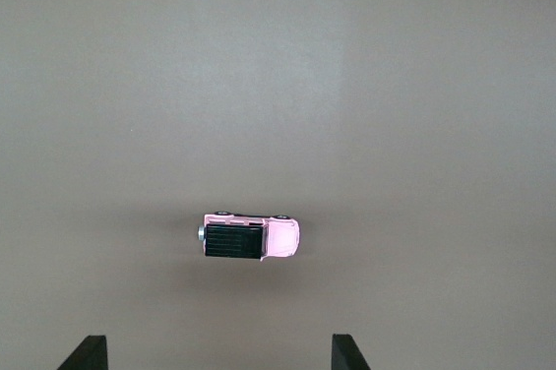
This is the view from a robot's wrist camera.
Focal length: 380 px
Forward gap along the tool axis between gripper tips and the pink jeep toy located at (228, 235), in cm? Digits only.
30.3
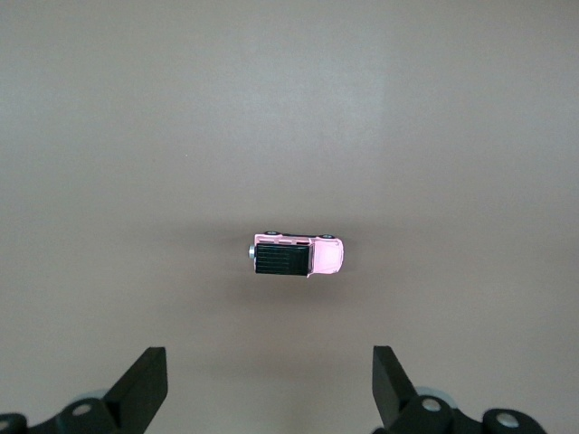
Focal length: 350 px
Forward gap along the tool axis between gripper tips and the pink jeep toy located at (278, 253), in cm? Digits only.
29.5
